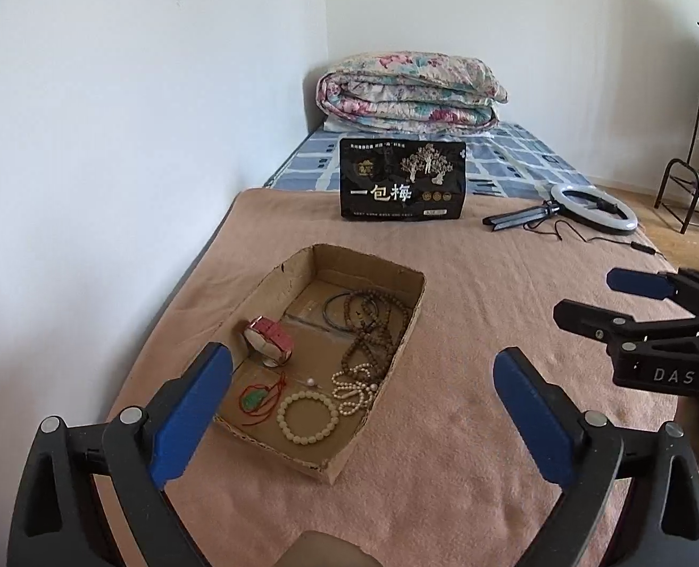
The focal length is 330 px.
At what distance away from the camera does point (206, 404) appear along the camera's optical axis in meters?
0.093

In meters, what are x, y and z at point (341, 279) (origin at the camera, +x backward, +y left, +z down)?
(-0.449, 0.011, -0.006)

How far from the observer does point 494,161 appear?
0.903 metres

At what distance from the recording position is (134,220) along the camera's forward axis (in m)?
0.369

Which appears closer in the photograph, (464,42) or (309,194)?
(309,194)

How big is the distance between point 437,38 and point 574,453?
1.728 metres

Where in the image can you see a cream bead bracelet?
(307,419)

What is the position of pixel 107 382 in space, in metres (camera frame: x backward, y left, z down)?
(-0.319, 0.305, 0.133)

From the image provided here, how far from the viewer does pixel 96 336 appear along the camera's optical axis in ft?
1.009

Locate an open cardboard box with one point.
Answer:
[402, 314]

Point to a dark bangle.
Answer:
(330, 312)

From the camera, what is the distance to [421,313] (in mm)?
419

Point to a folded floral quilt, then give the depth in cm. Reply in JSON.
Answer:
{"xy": [407, 98], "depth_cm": 106.6}

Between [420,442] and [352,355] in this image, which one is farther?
[352,355]

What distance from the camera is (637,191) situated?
1.507 m

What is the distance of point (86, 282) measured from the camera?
0.959ft

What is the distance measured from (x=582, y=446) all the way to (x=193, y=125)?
0.607 metres

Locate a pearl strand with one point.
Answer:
[355, 389]

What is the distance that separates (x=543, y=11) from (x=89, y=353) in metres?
2.073

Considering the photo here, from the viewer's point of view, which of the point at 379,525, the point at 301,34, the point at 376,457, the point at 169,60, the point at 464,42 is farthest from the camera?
the point at 464,42

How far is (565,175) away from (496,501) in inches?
39.47

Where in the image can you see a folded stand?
(593, 206)

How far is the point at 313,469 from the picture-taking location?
0.716 feet
